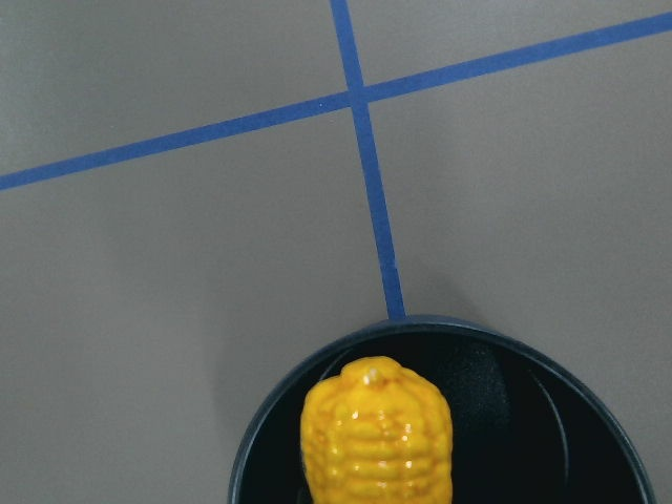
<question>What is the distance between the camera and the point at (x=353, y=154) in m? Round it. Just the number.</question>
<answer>0.29</answer>
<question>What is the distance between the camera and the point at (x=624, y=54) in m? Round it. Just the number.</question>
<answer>0.27</answer>
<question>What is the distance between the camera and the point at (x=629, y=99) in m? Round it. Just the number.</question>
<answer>0.27</answer>
